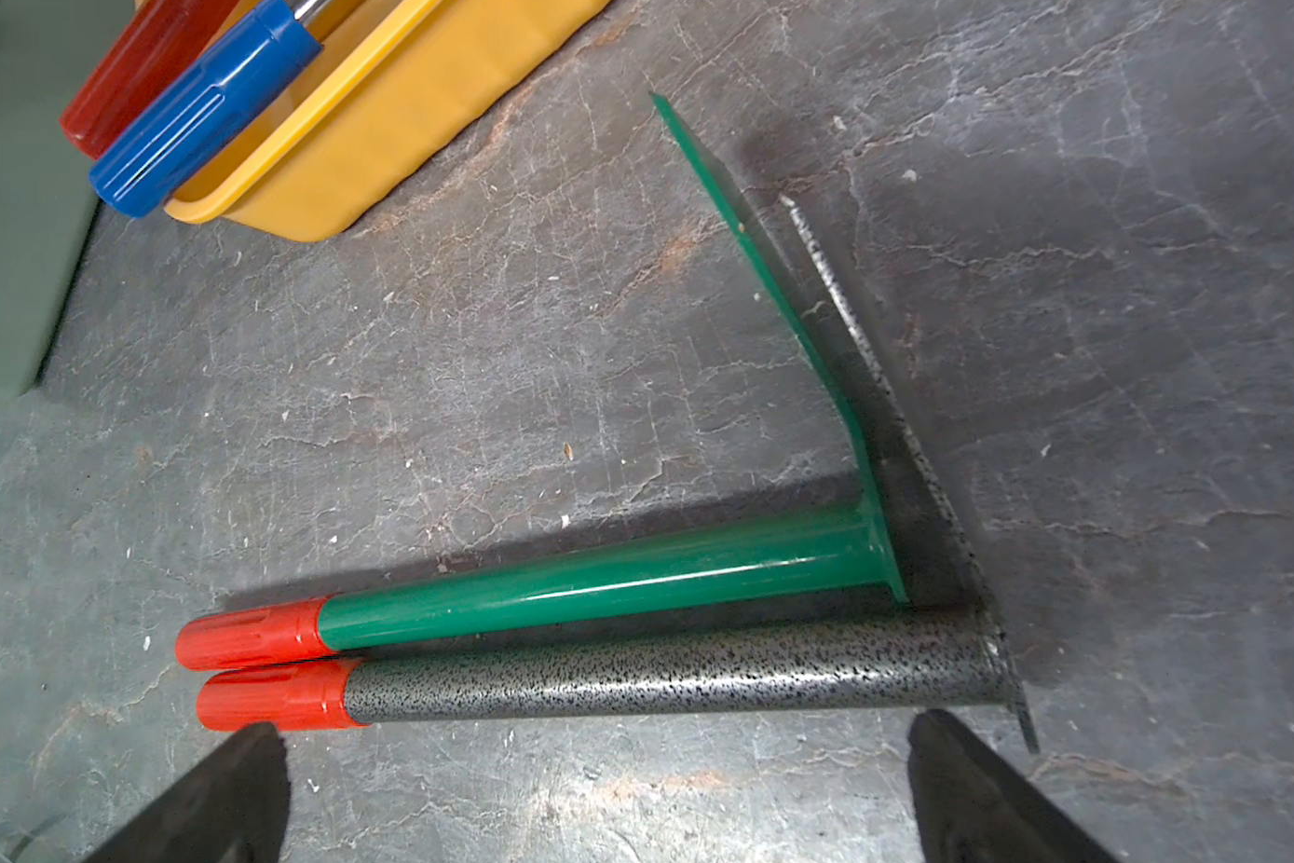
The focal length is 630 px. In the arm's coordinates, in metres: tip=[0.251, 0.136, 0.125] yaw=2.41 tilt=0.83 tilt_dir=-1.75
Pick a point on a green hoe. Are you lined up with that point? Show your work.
Green hoe: pixel (581, 588)
Where the gripper would land if lowered vertically: (756, 683)
Error right in the image: about -0.060 m
Error up in the image: about 0.022 m
Image right, in the arm's axes = (cos(yaw), sin(yaw)) = (cos(2.41), sin(2.41)) = (-0.744, 0.668)
Image up, in the arm's axes = (-sin(yaw), cos(yaw)) = (-0.668, -0.744)
Move = error right * image right + error up * image up = -0.060 * (-0.744, 0.668) + 0.022 * (-0.668, -0.744) = (0.030, -0.056) m
New position = tip + move = (0.251, 0.136) + (0.030, -0.056) = (0.281, 0.080) m
Length of the move = sqrt(0.030^2 + (-0.056)^2) = 0.064 m
Lined up (within 0.02 m)? 0.064 >= 0.02, so no
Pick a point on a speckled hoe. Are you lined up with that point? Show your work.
Speckled hoe: pixel (660, 675)
Where the gripper would land if lowered vertically: (756, 683)
Error right in the image: about -0.029 m
Error up in the image: about -0.001 m
Image right, in the arm's axes = (cos(yaw), sin(yaw)) = (cos(2.41), sin(2.41)) = (-0.744, 0.668)
Image up, in the arm's axes = (-sin(yaw), cos(yaw)) = (-0.668, -0.744)
Move = error right * image right + error up * image up = -0.029 * (-0.744, 0.668) + (-0.001) * (-0.668, -0.744) = (0.022, -0.019) m
New position = tip + move = (0.251, 0.136) + (0.022, -0.019) = (0.273, 0.117) m
Length of the move = sqrt(0.022^2 + (-0.019)^2) = 0.029 m
Lined up (within 0.02 m)? 0.029 >= 0.02, so no
